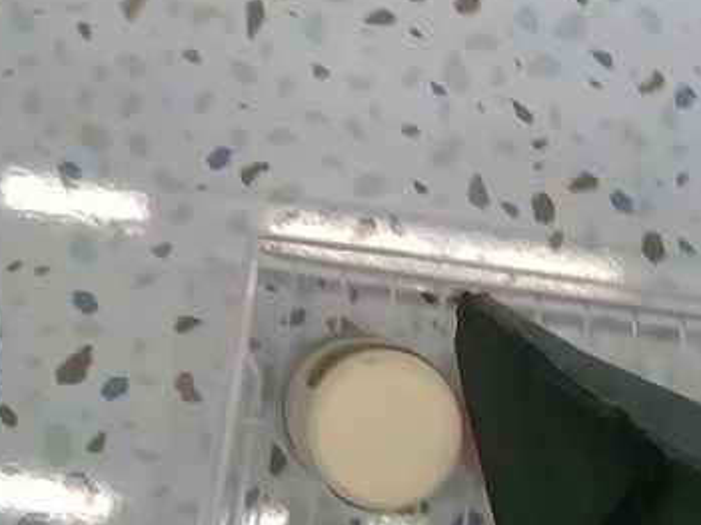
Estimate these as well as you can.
[request] Any idea how far the spot at <420, 96> is from the spot at <6, 424> in millimetres? Leave out the unit.
[reply] 307
[request] Depth reading at the spot at <284, 518> in millimetres? Leave out the unit.
[reply] 446
[request] Estimate the distance from the camera to the spot at <98, 24>. [millimetres] Leave out the unit.
[reply] 450
[request] How far is the spot at <4, 68> from the spot at <638, 322> in millimetres? Leave out the unit.
[reply] 408
[request] What's the range from the camera to the spot at <638, 322> in millimetres? Leave out the unit.
[reply] 486
